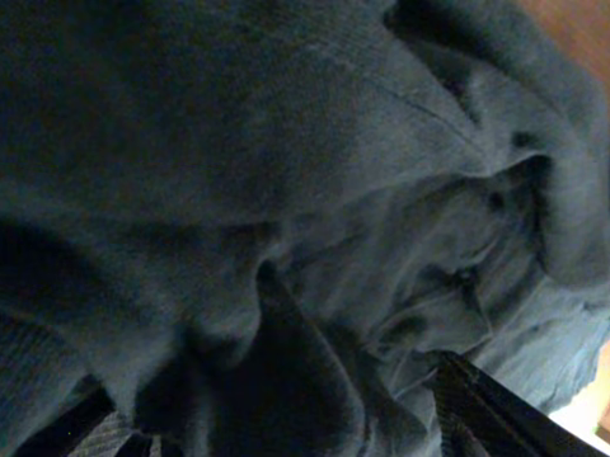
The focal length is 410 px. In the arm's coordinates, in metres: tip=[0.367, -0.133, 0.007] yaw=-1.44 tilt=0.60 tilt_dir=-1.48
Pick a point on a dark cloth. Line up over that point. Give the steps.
Dark cloth: pixel (249, 197)
Spot straight below the gripper: (299, 374)
Gap right in the picture ≈ -0.007 m
Gap up in the picture ≈ 0.043 m
Picture right, in the arm's axes = (cos(yaw), sin(yaw)) = (cos(-1.44), sin(-1.44)) = (0.130, -0.991)
Picture up, in the arm's axes = (-sin(yaw), cos(yaw)) = (0.991, 0.130)
Move = gap right · picture right + gap up · picture up = -0.007 · (0.130, -0.991) + 0.043 · (0.991, 0.130) = (0.042, 0.013) m
New position = tip + move = (0.367, -0.133) + (0.042, 0.013) = (0.409, -0.120) m
Distance to move = √(0.042² + 0.013²) = 0.044 m
Lined up before moving (within 0.02 m)? 0.044 ≥ 0.02, so no
